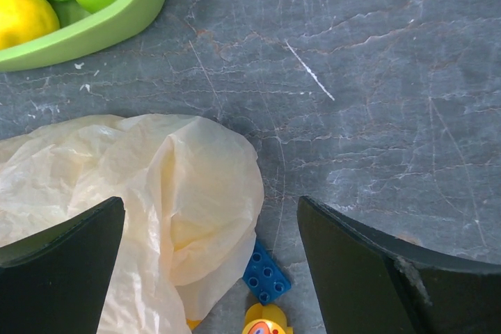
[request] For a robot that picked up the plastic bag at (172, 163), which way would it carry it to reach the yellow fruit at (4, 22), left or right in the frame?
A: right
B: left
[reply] B
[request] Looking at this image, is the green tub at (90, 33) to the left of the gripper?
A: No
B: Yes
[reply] B
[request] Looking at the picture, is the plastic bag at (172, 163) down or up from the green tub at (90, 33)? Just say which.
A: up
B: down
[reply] B
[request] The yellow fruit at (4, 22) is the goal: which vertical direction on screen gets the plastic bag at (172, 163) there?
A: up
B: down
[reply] A
